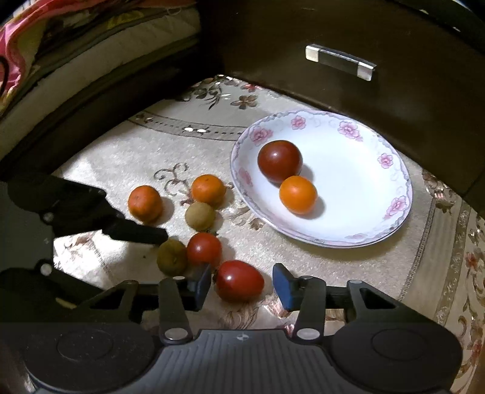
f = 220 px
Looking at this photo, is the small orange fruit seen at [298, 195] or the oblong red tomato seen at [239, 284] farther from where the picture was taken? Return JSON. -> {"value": "small orange fruit"}
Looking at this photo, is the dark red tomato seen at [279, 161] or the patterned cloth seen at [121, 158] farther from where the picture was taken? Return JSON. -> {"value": "patterned cloth"}
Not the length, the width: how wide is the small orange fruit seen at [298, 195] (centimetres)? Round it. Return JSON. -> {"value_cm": 3}
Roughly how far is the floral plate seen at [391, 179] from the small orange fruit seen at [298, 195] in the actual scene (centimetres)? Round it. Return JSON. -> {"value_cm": 11}
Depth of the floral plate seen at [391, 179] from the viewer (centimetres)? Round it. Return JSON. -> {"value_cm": 19}
